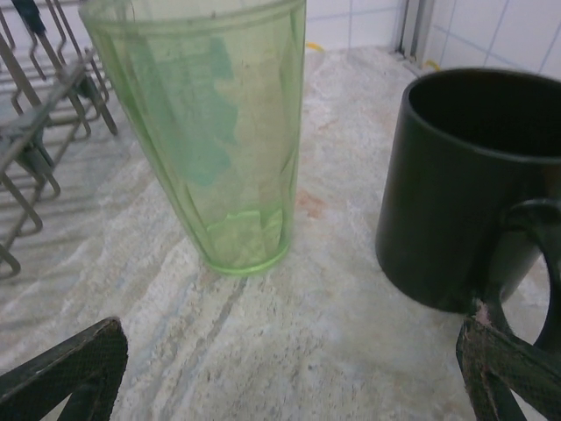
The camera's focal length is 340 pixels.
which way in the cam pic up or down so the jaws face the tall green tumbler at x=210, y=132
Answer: up
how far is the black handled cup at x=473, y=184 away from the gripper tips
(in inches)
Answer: 3.4 inches
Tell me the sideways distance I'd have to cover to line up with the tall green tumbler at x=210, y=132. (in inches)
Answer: left by 1.2 inches
